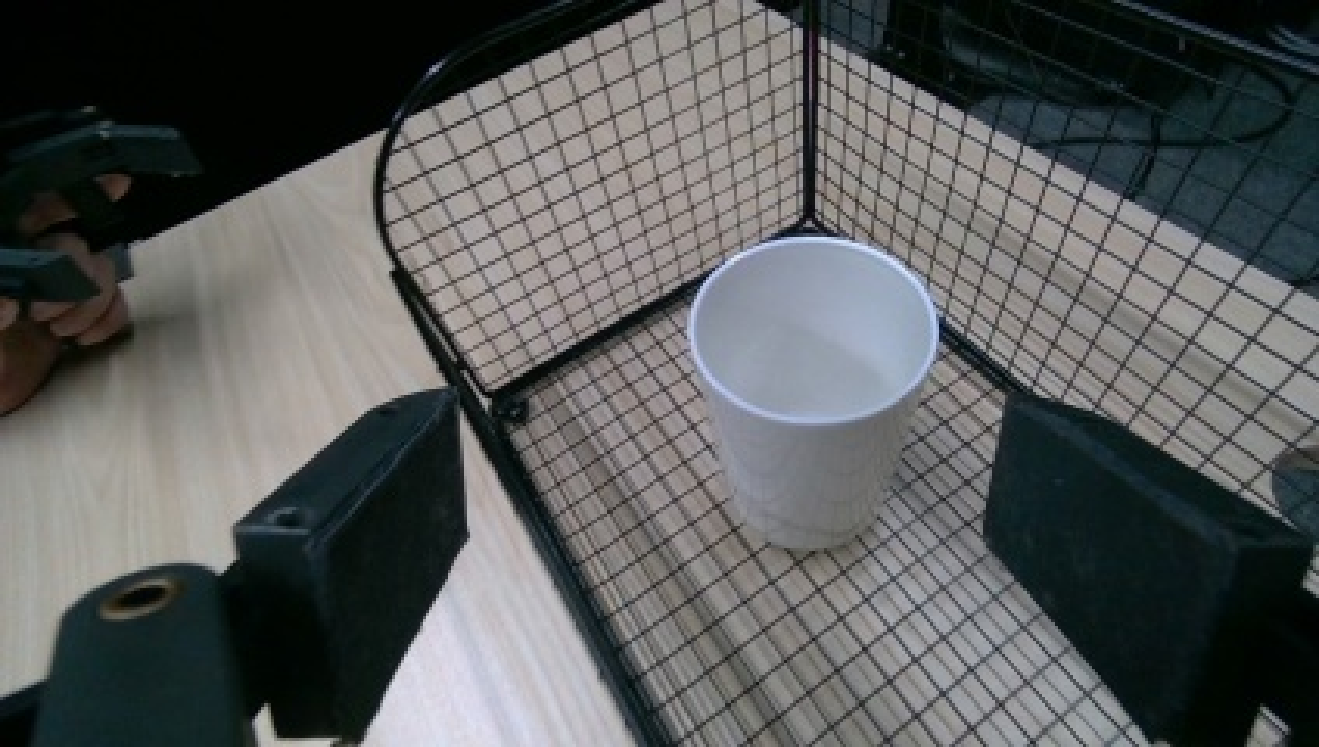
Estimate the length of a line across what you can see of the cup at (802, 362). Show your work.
Physical size ≈ 10.4 cm
Opposite edges: (746, 517), (846, 242)
Size in pixels = √((846 − 746)² + (517 − 242)²) = 293 px
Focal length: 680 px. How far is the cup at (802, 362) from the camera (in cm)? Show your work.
Depth = focal length × physical size ÷ size in pixels = 680 × 10.4 ÷ 293 = 24.1 cm
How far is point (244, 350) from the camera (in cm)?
39.6
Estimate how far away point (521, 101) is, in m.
0.507
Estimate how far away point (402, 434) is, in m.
0.076
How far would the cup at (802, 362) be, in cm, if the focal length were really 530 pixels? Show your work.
Depth = focal length × physical size ÷ size in pixels = 530 × 10.4 ÷ 293 = 18.8 cm
